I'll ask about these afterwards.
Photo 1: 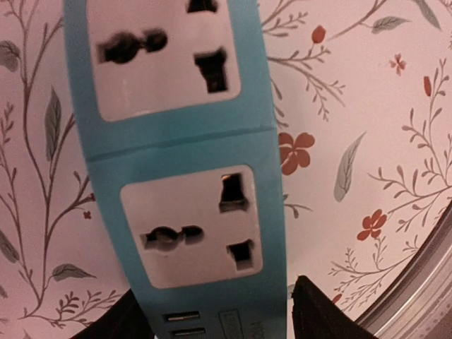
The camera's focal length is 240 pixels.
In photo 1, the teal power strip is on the left.
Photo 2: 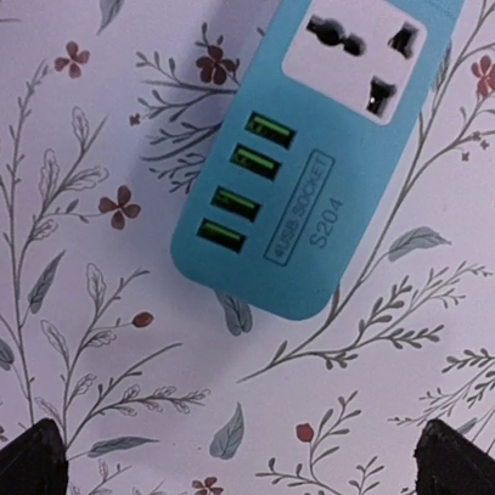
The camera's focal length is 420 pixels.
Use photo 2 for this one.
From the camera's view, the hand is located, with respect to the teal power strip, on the left.
